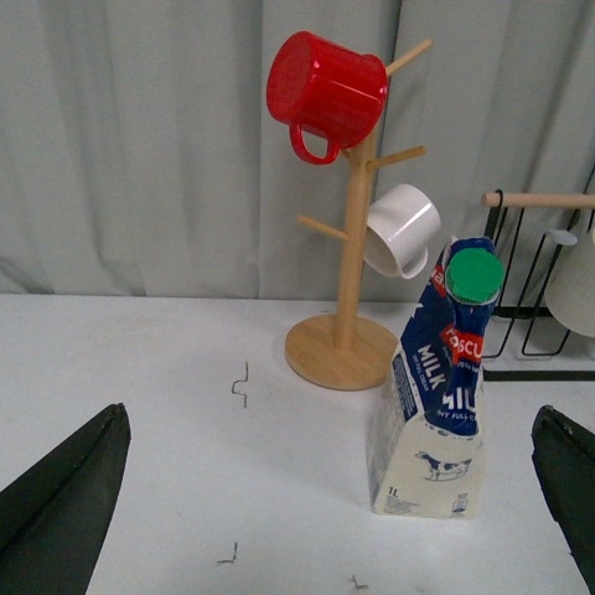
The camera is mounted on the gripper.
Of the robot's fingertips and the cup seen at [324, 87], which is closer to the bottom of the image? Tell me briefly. The robot's fingertips are nearer the bottom of the image than the cup seen at [324, 87].
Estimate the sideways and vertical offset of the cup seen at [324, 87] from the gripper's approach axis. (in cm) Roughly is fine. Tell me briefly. It's 3 cm right and 3 cm up.
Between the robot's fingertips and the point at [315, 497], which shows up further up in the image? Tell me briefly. The robot's fingertips are further up in the image.
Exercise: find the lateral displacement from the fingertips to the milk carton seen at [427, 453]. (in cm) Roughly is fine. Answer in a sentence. Relative to the jaws, the side-to-side position of the milk carton seen at [427, 453] is 9 cm right.
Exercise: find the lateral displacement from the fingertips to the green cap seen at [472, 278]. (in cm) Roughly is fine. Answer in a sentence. Relative to the jaws, the side-to-side position of the green cap seen at [472, 278] is 10 cm right.
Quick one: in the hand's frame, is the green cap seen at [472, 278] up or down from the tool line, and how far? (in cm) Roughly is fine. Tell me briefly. It's 6 cm down.
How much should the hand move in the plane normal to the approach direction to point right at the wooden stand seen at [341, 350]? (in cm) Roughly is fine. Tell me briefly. Go 6 cm right and 23 cm down.
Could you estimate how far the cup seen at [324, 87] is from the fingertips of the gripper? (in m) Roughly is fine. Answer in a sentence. The separation between the fingertips and the cup seen at [324, 87] measures 0.30 m.
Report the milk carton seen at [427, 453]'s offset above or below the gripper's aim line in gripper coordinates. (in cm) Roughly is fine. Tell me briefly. You'd move 17 cm down.
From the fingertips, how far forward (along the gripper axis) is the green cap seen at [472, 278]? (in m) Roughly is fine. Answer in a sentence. Counting only the direction the gripper points, the green cap seen at [472, 278] is ahead of the jaw tips by 0.17 m.
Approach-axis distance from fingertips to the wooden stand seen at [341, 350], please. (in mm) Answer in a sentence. Along the gripper's pointing direction, the wooden stand seen at [341, 350] lies ahead of the fingertips by 354 mm.
